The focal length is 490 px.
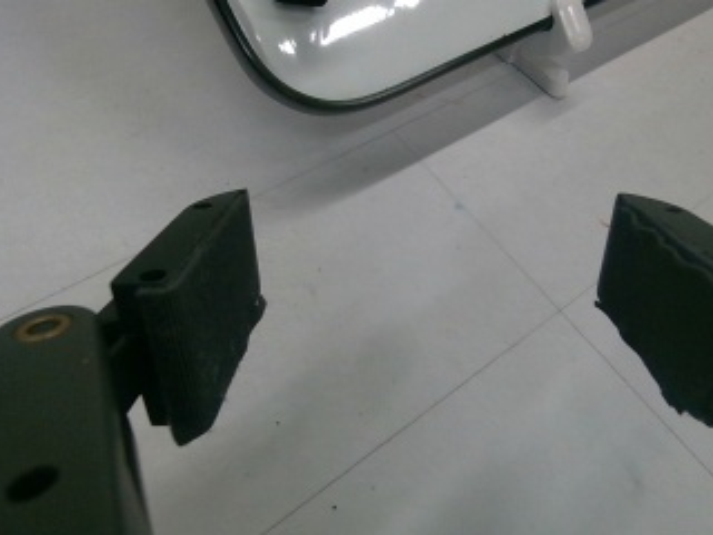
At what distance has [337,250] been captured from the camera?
163mm

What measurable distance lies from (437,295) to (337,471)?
60 mm

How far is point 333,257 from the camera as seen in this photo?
0.529ft

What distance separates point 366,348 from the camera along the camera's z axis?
146 mm

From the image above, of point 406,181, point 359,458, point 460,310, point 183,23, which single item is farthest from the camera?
point 183,23

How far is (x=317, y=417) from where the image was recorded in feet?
0.446

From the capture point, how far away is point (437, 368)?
0.466ft

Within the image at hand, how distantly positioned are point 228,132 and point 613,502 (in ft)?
0.582

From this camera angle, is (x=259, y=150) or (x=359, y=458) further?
(x=259, y=150)

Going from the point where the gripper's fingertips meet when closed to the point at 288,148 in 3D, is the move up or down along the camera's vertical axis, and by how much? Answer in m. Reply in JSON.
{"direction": "up", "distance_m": 0.040}

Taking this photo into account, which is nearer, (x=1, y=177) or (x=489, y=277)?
(x=489, y=277)

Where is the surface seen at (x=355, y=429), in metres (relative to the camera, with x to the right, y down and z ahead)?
(0.000, 0.045, 0.134)

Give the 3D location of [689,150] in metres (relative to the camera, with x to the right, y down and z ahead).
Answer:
(0.136, -0.048, 0.184)

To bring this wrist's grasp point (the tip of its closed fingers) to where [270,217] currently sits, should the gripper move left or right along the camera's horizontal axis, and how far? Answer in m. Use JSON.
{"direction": "left", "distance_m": 0.044}

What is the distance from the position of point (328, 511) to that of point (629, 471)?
82 mm

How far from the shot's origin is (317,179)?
177 millimetres

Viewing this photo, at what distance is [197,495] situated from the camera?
0.415 feet

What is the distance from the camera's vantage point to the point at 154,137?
0.190 meters

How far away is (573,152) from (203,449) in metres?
0.165

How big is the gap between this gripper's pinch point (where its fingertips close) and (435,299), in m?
0.050

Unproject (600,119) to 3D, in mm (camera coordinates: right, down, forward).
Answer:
(102, -62, 193)

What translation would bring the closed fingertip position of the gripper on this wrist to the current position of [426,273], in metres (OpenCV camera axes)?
(0.008, 0.006, 0.051)

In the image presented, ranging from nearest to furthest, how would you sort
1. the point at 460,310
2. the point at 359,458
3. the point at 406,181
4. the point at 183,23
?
the point at 359,458
the point at 460,310
the point at 406,181
the point at 183,23

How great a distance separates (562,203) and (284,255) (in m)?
0.101

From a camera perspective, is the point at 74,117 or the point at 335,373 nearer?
the point at 335,373

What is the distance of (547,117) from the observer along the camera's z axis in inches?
7.61

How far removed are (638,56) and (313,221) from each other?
17.2 cm
